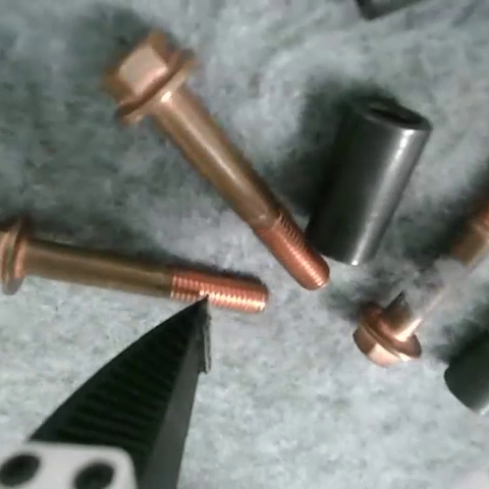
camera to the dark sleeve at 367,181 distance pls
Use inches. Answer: 3.8
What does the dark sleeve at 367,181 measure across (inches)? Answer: 0.6
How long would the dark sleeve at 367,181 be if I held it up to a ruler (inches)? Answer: 1.4
